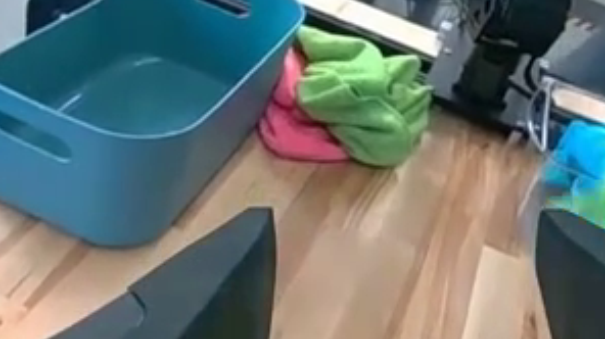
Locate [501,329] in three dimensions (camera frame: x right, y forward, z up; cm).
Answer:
(15.5, 51.1, -12.4)

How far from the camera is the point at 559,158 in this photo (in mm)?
616

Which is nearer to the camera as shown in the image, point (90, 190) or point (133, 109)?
point (90, 190)

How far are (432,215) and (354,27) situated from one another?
1.054ft

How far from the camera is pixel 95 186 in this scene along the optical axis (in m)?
0.434

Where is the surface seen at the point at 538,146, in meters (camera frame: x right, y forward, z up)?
(0.257, 0.701, 0.026)

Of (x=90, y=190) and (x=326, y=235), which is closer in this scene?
(x=90, y=190)

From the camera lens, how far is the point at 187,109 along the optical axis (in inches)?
24.83

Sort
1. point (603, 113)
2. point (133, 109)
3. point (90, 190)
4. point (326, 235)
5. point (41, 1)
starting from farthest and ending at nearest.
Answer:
point (603, 113) > point (41, 1) > point (133, 109) > point (326, 235) > point (90, 190)

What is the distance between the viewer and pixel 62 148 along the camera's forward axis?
16.66 inches

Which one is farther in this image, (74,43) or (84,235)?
(74,43)

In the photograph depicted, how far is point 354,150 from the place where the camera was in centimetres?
62.4

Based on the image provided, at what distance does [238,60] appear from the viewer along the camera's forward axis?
65.3 cm

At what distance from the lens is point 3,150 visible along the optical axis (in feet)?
1.475

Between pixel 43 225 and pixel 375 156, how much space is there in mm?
289

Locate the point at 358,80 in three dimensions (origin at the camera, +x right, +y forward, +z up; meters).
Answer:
(0.055, 0.636, 0.087)

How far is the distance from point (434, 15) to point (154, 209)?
247.7cm

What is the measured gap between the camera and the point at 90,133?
39.9 centimetres

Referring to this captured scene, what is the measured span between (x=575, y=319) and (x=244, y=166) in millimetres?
510

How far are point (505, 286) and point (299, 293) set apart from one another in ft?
0.590

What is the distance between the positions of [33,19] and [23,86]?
0.179 meters

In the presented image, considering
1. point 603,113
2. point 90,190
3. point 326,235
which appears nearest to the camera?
point 90,190

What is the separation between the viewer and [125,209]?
0.453m
